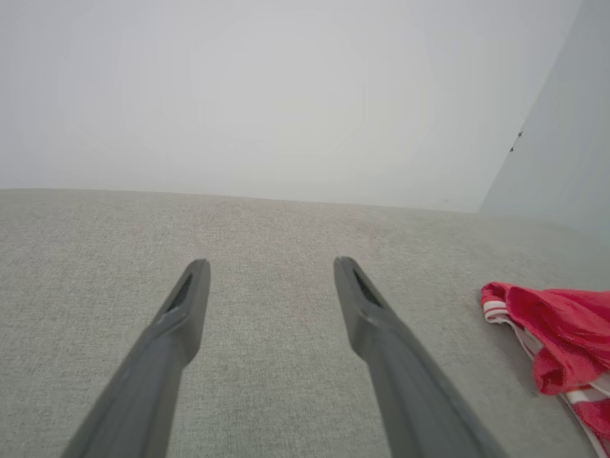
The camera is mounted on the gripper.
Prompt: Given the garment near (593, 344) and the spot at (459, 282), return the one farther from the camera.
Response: spot at (459, 282)

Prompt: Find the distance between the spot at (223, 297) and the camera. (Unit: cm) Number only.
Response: 26.3

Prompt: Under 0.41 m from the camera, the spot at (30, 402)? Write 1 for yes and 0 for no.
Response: 1

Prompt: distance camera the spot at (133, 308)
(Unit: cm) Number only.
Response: 23.6

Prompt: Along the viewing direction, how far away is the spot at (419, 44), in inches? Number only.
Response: 22.0

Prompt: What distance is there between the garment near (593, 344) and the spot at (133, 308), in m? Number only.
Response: 0.345

